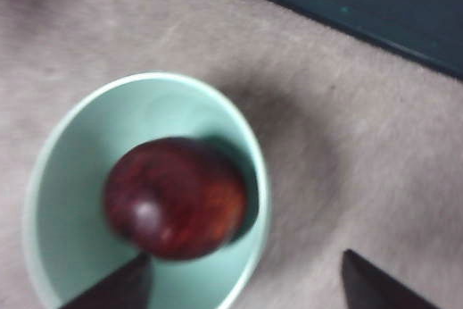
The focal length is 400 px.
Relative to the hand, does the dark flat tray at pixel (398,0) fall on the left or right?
Right

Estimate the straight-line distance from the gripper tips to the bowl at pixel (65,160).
11.5 centimeters

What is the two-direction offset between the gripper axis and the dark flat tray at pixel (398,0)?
7.6 centimeters right and 7.7 centimeters up

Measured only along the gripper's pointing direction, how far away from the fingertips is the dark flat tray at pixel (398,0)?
11.5 centimeters

